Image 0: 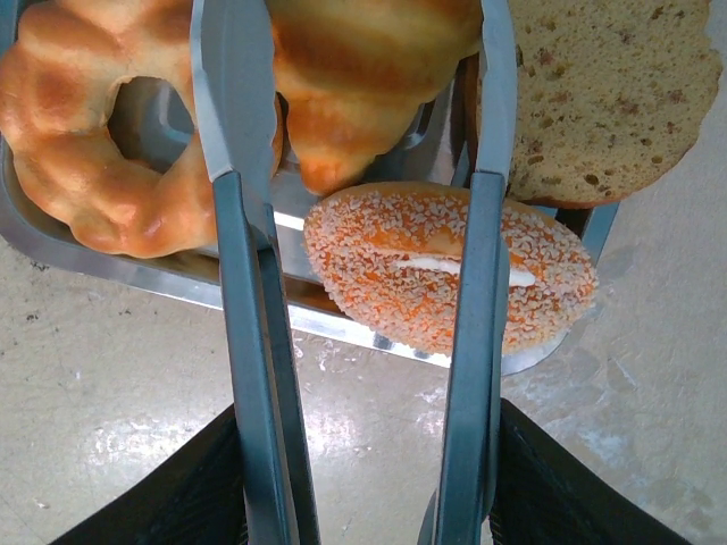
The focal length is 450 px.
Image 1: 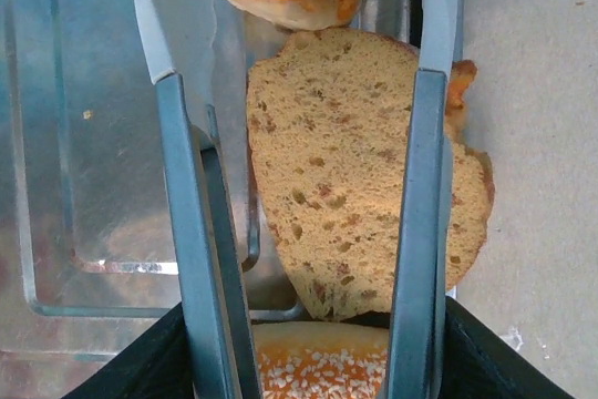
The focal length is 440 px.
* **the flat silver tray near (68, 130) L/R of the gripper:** Left
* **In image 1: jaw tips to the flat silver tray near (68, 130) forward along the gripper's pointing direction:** 4.3 in
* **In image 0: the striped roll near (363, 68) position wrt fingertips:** Left 0.1 in, up 2.5 in, forward 3.4 in
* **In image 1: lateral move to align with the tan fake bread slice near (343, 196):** Right 0.4 in
